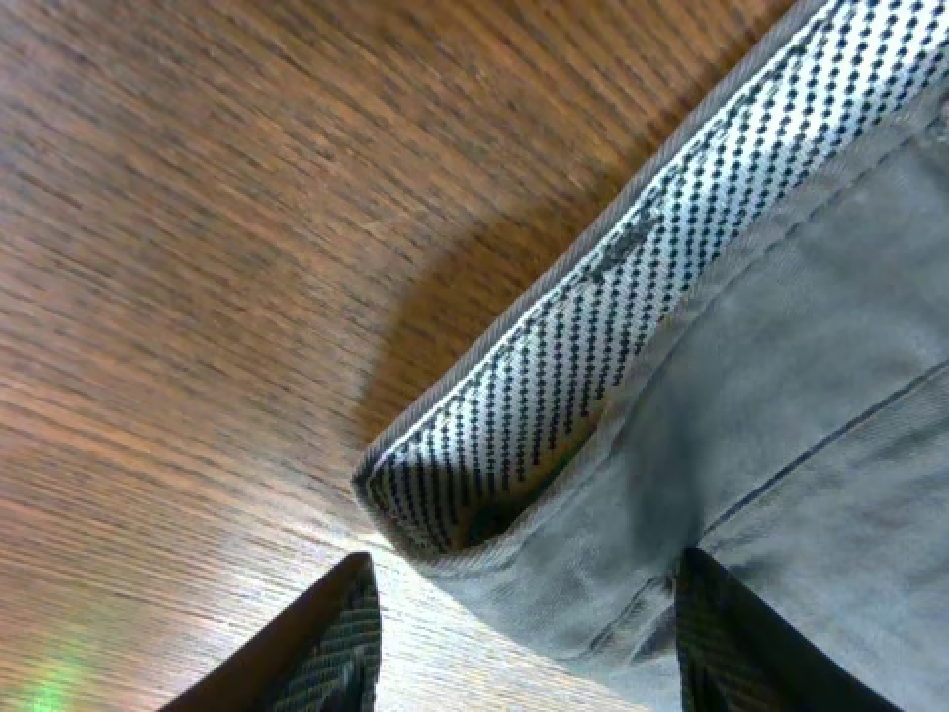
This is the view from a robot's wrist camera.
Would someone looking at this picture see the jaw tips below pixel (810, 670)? No.
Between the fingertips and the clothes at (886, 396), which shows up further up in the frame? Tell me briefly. The clothes at (886, 396) is further up in the frame.
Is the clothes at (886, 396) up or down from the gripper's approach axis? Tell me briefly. It's up.
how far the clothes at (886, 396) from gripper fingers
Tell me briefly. The clothes at (886, 396) lie roughly 0.064 m from the fingertips.
